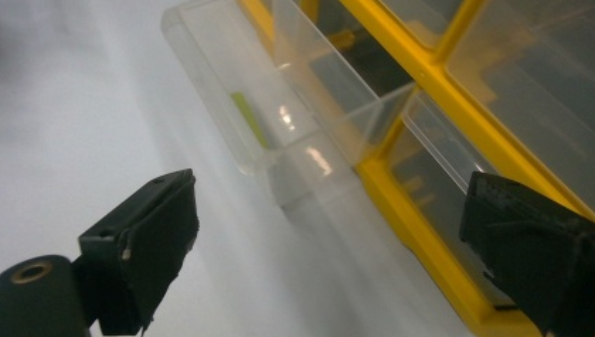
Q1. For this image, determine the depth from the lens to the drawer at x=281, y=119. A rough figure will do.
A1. 27 cm or so.

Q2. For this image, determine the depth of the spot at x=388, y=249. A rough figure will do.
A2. 23 cm or so.

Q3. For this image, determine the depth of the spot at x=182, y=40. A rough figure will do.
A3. 17 cm or so.

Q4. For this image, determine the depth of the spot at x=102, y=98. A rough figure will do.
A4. 27 cm or so.

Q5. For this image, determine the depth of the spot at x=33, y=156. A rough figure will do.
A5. 24 cm or so.

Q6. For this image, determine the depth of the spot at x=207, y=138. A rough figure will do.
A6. 26 cm or so.

